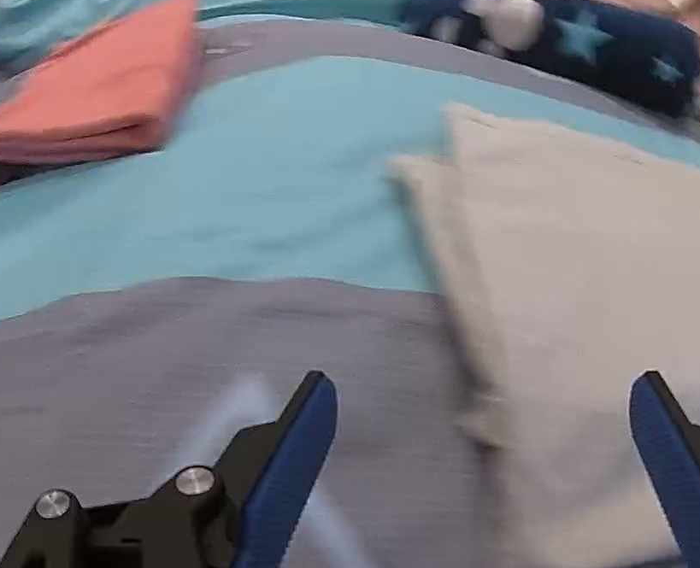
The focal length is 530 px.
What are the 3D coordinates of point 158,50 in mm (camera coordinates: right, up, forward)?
(-174, 190, 399)

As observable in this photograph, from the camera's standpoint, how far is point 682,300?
0.772 feet

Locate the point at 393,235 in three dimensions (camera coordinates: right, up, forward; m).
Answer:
(0.020, 0.023, 0.247)

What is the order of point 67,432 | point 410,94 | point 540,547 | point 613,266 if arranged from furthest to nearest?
point 410,94
point 613,266
point 67,432
point 540,547

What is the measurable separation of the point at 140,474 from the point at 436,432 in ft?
0.34

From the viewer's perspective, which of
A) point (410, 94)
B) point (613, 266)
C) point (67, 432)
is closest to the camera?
point (67, 432)

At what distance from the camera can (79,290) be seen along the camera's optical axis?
0.785 feet

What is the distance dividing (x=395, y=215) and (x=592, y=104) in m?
0.28

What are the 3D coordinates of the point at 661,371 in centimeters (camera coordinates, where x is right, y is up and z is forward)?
(13.4, -4.2, 20.0)

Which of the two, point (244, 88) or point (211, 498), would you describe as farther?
point (244, 88)

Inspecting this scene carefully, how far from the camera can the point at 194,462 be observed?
16.4 cm

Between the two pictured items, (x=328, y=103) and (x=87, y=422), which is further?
(x=328, y=103)

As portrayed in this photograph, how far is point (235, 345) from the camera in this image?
0.649ft

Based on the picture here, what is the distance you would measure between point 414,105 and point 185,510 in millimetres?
318

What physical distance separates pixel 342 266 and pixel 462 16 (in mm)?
431

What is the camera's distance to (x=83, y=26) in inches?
23.47

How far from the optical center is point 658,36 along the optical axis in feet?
1.36

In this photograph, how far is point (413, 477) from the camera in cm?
16.5

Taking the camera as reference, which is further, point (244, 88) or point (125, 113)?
point (244, 88)

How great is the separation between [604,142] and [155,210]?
0.31m

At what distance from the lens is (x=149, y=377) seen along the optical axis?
191mm

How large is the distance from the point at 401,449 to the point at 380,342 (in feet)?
0.15

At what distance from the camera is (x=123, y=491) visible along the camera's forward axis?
15.8 centimetres
